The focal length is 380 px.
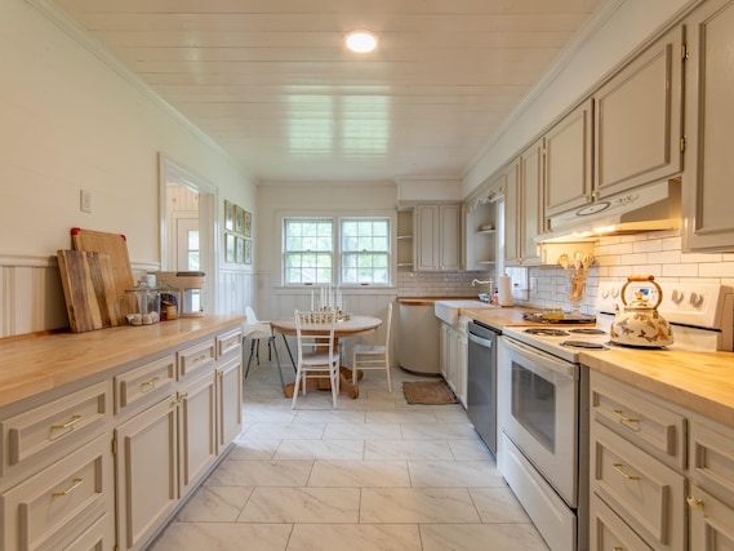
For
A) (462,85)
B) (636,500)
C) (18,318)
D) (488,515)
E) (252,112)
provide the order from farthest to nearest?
(252,112)
(462,85)
(488,515)
(18,318)
(636,500)

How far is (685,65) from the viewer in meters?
1.28

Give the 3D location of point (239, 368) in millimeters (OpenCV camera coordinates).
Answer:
(-882, 644, 2668)

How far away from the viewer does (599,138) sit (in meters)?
1.81

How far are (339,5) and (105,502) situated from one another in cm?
220

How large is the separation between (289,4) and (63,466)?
1973 millimetres

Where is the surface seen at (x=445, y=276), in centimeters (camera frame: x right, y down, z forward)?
(104, 2, 502)

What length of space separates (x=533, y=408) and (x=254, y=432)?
2054mm

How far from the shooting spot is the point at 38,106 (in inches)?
67.3

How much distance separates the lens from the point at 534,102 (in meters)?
2.56

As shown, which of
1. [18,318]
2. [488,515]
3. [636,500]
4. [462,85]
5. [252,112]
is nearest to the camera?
[636,500]

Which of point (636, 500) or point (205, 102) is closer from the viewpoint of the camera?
point (636, 500)

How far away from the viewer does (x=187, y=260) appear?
496cm

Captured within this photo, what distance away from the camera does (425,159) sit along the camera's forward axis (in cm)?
407

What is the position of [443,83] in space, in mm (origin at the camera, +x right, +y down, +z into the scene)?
(490, -1232, 2444)

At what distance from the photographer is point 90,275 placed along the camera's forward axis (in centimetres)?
192

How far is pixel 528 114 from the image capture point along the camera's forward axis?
2.69 metres

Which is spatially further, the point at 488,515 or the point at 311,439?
the point at 311,439

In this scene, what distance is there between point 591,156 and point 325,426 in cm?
257

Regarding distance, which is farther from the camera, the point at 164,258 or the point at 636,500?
the point at 164,258

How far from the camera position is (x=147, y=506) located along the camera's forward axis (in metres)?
1.57

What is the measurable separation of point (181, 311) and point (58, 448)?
150cm

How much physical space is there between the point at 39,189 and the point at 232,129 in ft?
5.90
